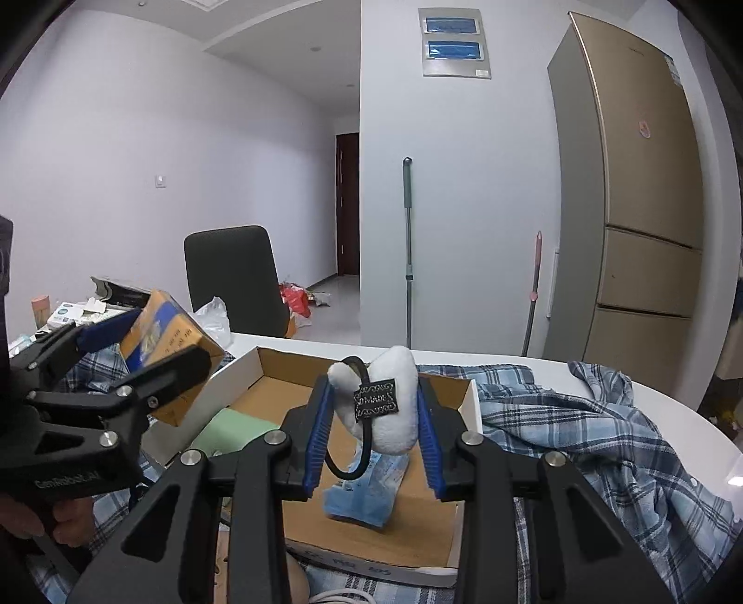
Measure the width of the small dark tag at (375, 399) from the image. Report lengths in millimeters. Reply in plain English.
The small dark tag at (375, 399): about 16 millimeters.

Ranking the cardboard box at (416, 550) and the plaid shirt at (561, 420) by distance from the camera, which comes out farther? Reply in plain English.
The plaid shirt, it's more distant.

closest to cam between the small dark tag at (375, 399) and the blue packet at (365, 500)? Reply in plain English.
The small dark tag, it seems.

